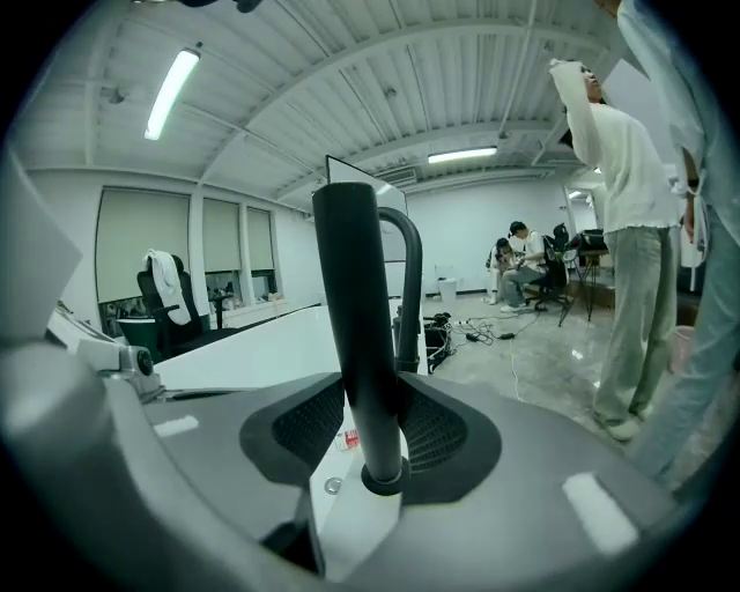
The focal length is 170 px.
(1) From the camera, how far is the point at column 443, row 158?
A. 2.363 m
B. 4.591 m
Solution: A
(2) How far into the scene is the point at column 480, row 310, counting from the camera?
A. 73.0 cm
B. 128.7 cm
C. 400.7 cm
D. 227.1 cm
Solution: D
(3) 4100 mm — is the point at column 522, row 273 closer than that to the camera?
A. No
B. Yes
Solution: B
